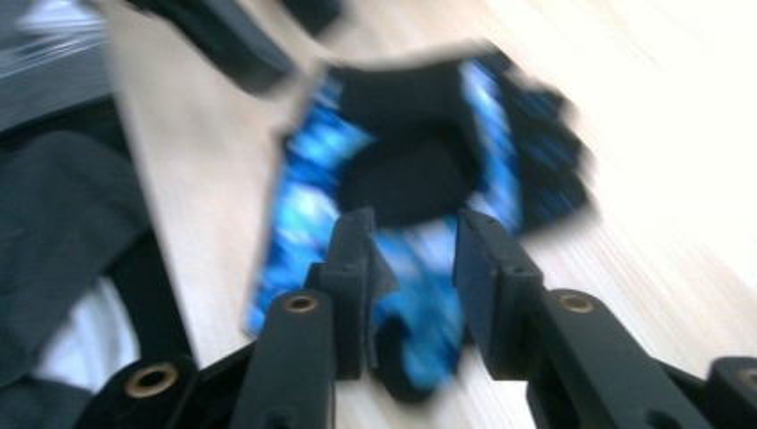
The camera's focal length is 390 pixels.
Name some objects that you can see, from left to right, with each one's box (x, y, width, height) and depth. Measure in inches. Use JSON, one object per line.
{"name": "dark gray cloth", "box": [0, 132, 150, 274], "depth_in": 9.3}
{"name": "white cloth", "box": [32, 277, 107, 116], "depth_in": 8.5}
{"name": "blue black garment", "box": [248, 52, 338, 338], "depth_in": 6.0}

